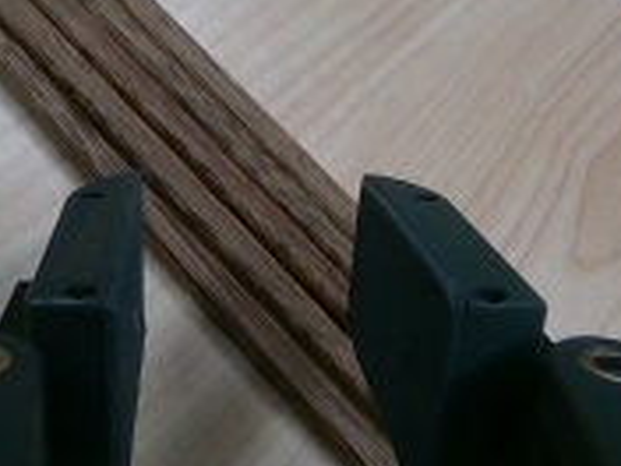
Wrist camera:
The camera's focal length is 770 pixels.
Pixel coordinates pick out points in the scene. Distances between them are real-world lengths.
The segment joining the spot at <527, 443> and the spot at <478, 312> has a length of 1.4 centimetres.
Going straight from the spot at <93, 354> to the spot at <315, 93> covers 9.4 centimetres.
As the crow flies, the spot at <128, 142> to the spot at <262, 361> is 4.5 centimetres.
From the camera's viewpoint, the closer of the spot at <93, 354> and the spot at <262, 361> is the spot at <93, 354>.
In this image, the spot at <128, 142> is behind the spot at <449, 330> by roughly 5.6 centimetres.
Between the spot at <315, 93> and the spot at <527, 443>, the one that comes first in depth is the spot at <527, 443>.
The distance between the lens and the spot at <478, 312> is 7.6 centimetres.
